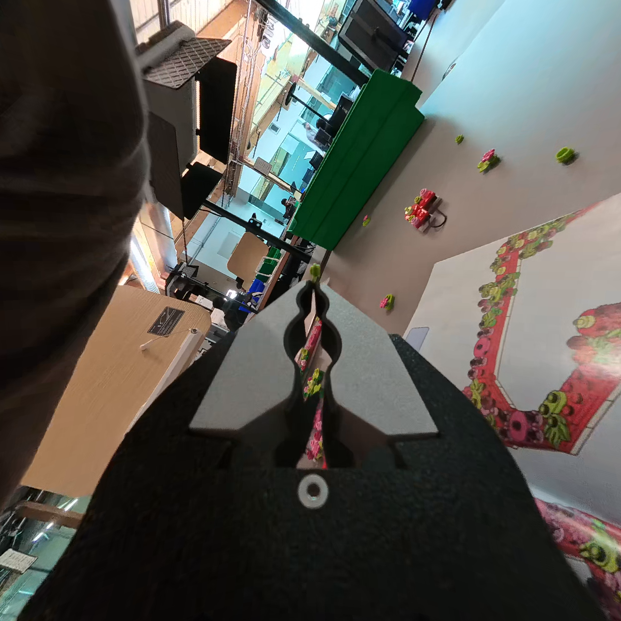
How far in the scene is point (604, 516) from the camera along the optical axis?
0.073 meters

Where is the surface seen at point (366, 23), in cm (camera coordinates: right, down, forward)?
(28.4, -145.2, 131.8)

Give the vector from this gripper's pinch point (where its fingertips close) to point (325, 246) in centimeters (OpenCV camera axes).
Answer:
(3.0, -11.7, 38.6)

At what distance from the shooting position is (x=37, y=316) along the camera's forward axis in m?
0.110

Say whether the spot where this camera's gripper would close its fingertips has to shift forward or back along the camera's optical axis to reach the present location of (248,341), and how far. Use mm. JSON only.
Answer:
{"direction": "back", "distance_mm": 60}

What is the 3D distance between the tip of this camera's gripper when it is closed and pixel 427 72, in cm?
85.3

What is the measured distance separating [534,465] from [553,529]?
18 mm

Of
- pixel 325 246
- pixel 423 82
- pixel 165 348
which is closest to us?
pixel 165 348

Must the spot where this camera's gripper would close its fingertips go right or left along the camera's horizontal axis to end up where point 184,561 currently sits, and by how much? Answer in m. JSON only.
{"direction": "left", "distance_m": 0.020}

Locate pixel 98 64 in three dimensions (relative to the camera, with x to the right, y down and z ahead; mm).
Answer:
(-68, -79, 84)

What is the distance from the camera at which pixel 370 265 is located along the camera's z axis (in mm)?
323

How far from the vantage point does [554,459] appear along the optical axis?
8.8cm

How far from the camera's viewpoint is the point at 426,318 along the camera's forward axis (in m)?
0.183

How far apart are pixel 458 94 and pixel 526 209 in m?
0.287

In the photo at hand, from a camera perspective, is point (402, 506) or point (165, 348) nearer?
point (402, 506)

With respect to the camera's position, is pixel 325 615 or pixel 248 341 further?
pixel 248 341

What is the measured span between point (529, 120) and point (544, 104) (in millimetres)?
10

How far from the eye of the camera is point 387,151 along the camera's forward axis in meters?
0.430

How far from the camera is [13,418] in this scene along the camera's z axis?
128mm

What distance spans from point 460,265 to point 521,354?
0.082m

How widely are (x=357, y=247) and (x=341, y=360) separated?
35.0 centimetres

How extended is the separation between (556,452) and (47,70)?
0.202 metres

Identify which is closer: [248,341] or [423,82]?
[248,341]

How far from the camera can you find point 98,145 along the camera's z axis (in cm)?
9.5

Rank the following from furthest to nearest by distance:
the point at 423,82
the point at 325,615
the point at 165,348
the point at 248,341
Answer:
the point at 423,82, the point at 165,348, the point at 248,341, the point at 325,615

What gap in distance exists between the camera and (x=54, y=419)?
1.233ft

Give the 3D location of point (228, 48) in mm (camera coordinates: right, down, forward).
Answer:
(-1567, -5023, 4999)
